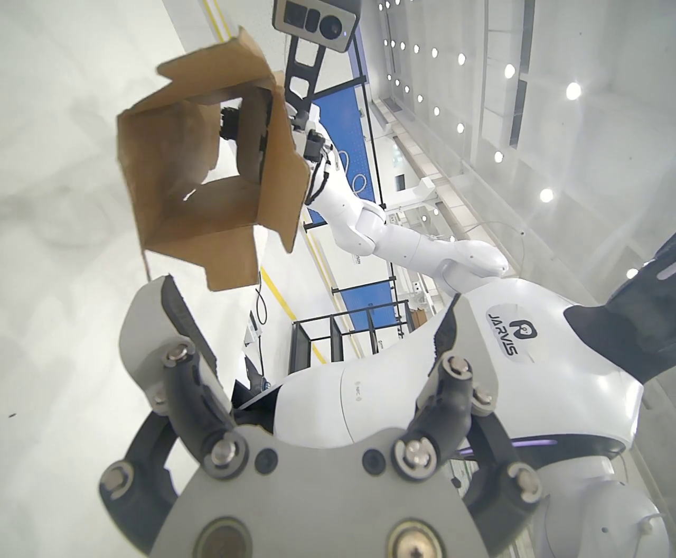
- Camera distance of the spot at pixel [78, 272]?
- 230mm.
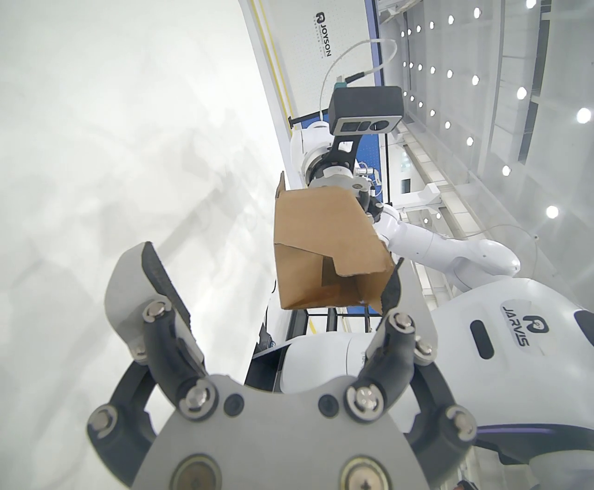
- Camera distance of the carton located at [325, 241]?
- 167mm.
